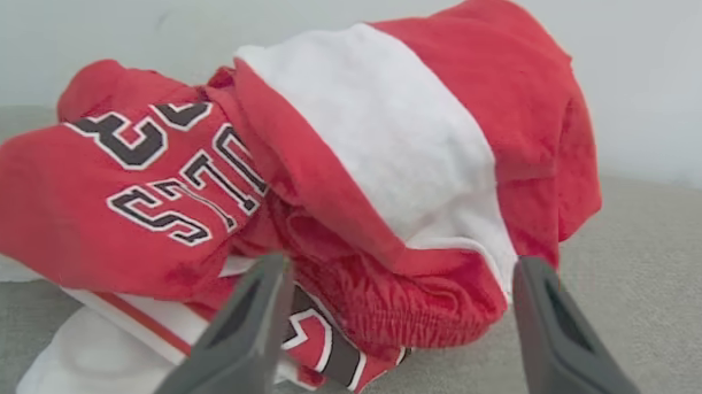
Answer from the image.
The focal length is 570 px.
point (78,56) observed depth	45.1 centimeters
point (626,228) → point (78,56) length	43.2 centimeters
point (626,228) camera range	38.3 centimeters
